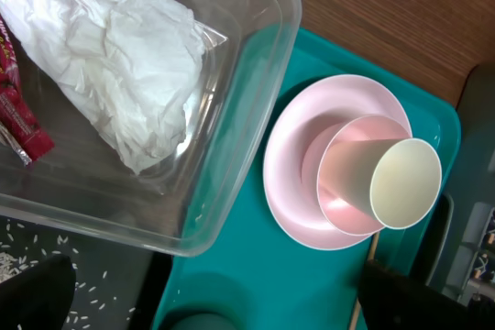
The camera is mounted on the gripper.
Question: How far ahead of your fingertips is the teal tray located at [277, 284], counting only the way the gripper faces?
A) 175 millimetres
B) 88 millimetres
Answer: A) 175 millimetres

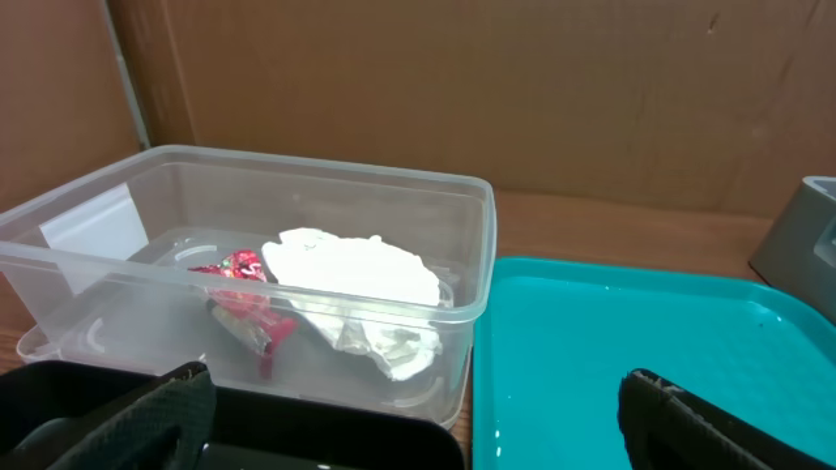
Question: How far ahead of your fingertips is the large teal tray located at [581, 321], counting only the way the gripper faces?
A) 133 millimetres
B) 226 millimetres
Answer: B) 226 millimetres

